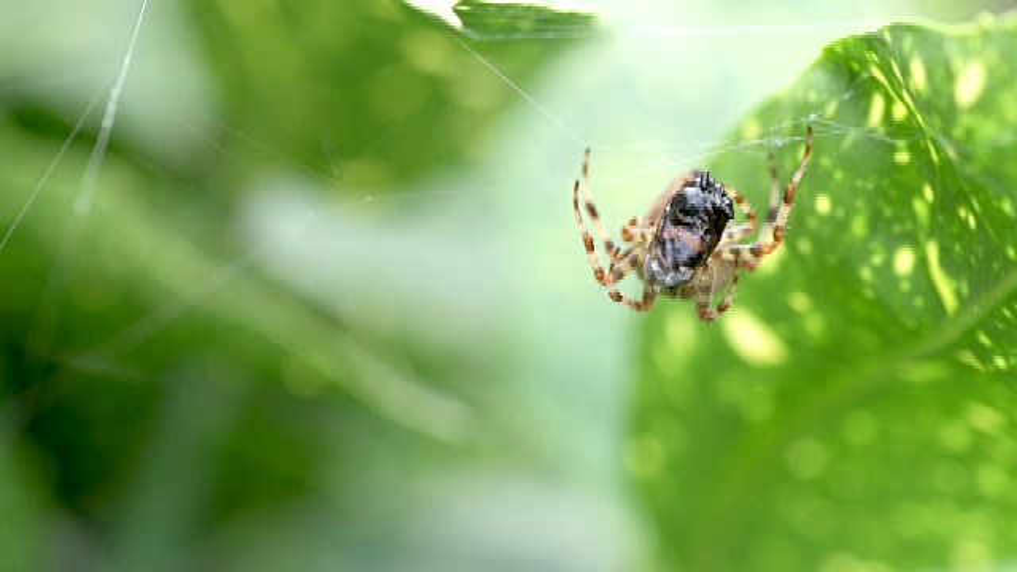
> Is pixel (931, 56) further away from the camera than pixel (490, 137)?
Nope
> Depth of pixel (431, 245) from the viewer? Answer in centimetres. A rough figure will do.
17
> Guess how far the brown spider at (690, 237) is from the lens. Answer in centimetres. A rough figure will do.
15
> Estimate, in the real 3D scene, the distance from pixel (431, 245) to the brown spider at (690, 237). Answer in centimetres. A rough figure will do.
3
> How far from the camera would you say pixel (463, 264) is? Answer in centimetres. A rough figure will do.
17
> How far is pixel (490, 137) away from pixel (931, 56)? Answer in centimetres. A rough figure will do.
5
